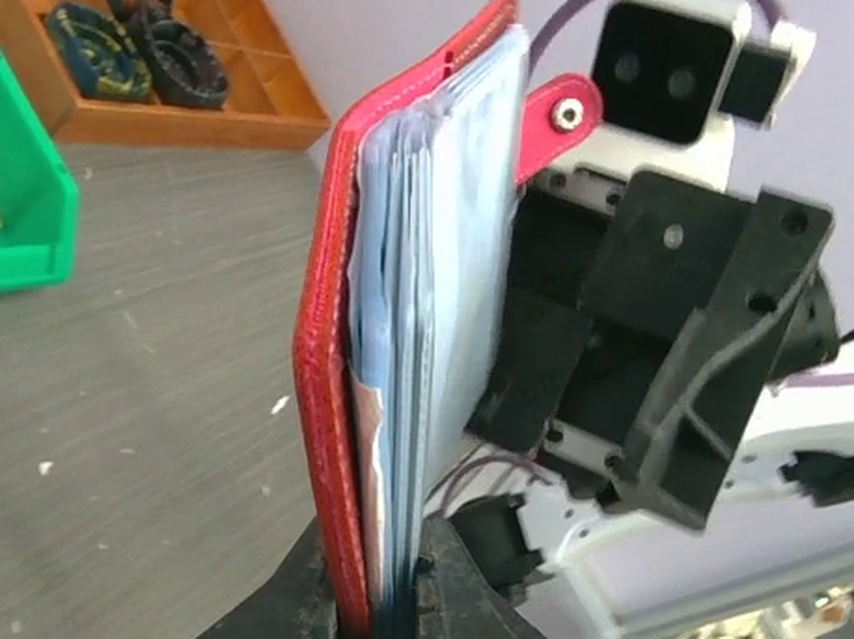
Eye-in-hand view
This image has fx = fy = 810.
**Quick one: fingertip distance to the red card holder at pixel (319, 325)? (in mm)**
56 millimeters

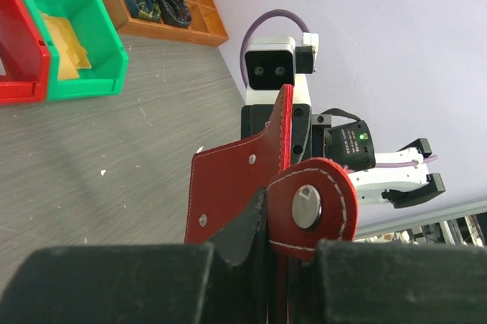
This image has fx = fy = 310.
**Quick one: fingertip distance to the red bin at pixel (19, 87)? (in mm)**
402 millimeters

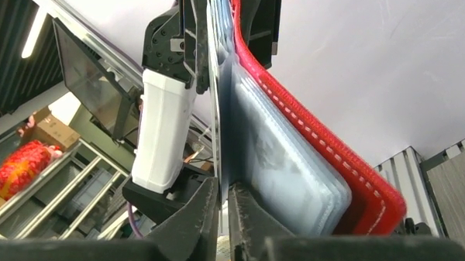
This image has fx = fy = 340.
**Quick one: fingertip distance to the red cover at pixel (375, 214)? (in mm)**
76 millimeters

